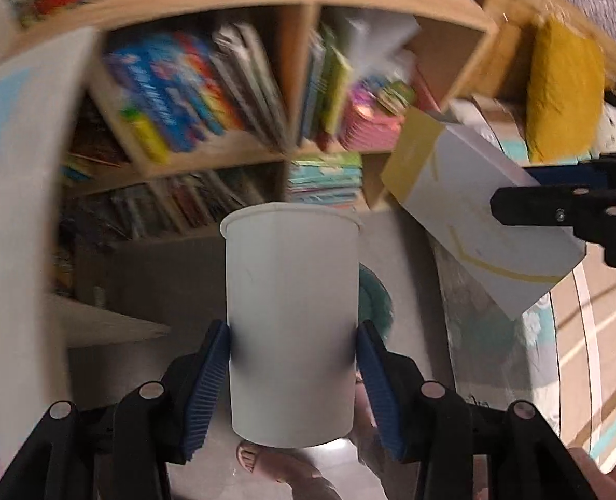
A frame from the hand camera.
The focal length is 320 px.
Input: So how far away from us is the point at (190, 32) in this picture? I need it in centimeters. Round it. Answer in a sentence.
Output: The camera sees the point at (190, 32) at a depth of 36 cm.
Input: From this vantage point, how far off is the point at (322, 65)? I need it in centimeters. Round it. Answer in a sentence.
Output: The point at (322, 65) is at a depth of 43 cm.
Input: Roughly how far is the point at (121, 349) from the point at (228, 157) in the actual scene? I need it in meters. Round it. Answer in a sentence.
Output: The actual distance between the point at (121, 349) and the point at (228, 157) is close to 0.63 m.
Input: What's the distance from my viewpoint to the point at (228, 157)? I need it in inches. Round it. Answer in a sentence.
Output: From where the picture was taken, the point at (228, 157) is about 24 in away.
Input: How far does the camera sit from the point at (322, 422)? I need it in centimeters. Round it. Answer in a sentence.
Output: Looking through the camera, the point at (322, 422) is about 10 cm away.
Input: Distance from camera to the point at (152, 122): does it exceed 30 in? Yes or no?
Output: no
